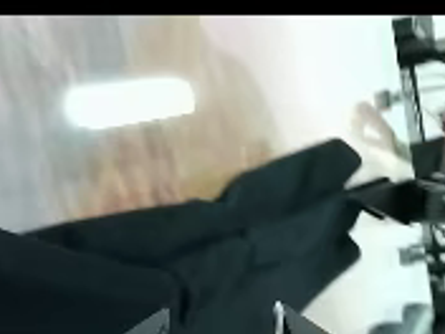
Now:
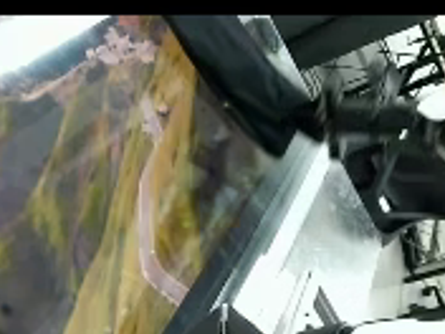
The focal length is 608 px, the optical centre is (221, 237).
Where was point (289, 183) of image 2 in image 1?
out of view
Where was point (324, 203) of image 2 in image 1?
out of view
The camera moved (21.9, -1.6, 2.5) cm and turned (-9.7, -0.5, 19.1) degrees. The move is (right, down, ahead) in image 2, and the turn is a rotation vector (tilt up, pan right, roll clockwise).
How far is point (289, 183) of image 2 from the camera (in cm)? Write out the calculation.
Match in image 1: out of view, so can't triangulate
Estimated depth ≈ 104.2 cm
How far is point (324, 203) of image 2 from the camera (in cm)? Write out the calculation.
Match in image 1: out of view, so can't triangulate
Estimated depth ≈ 114.3 cm
